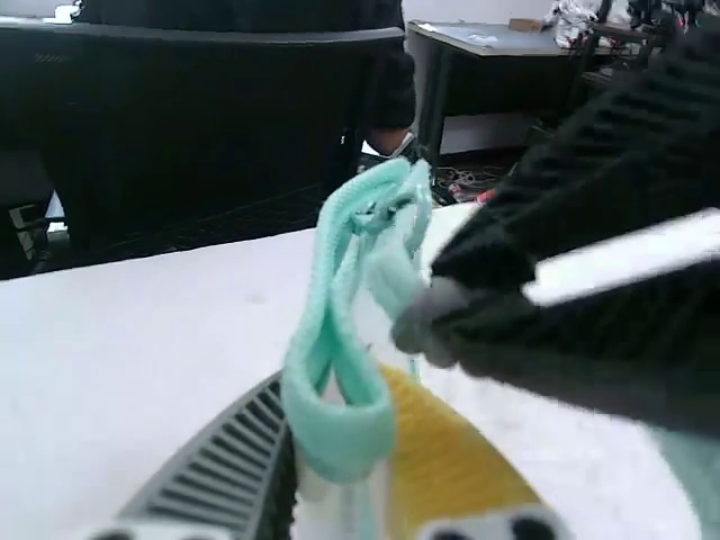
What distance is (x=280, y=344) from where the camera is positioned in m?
0.404

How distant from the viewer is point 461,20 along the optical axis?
212.2 cm

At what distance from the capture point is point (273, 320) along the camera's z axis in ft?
1.409

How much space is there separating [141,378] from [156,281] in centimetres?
12.3

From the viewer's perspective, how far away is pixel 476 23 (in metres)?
2.133

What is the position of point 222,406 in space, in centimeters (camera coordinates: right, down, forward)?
(-9.5, 9.4, 35.0)

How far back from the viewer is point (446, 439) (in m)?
0.102

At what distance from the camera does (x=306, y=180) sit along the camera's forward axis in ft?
2.528

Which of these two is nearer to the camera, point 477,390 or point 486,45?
point 477,390

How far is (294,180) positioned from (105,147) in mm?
252

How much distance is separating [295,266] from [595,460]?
303 millimetres

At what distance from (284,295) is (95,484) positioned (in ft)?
0.687

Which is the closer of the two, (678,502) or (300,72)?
(678,502)

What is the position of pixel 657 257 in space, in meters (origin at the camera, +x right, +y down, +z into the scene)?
(0.318, -0.014, 0.545)

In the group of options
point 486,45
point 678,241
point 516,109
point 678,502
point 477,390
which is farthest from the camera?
point 516,109

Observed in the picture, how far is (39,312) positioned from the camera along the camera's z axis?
1.404ft

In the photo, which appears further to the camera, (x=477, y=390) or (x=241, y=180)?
(x=241, y=180)

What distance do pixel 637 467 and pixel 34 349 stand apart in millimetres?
434

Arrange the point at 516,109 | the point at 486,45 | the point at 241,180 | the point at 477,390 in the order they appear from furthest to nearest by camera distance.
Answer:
the point at 516,109 → the point at 486,45 → the point at 241,180 → the point at 477,390

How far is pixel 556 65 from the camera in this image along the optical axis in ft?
6.417

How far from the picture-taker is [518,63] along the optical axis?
1926 mm

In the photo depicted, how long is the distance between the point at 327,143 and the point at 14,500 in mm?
578

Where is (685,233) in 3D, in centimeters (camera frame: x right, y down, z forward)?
(38.0, -4.2, 59.5)
